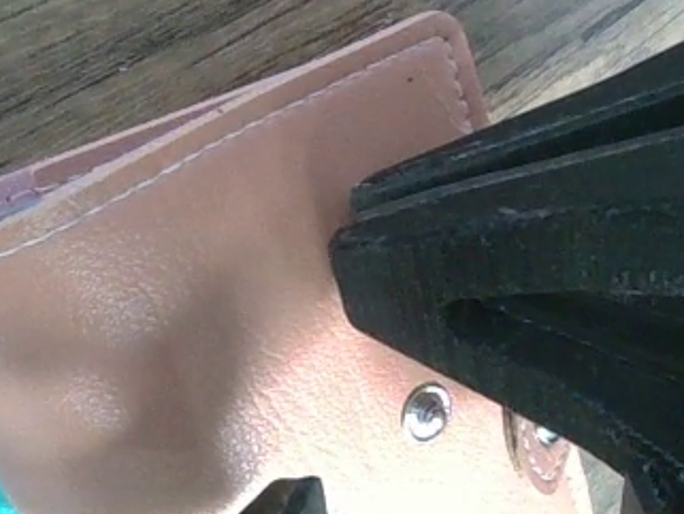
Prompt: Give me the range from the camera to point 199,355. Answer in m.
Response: 0.099 metres.

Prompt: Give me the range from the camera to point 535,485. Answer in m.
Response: 0.131 metres.

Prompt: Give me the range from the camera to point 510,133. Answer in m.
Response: 0.093 metres.

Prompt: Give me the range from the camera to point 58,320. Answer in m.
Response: 0.090 metres.

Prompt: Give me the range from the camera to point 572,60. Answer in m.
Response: 0.142 metres.

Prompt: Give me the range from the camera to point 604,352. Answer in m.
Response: 0.097 metres.

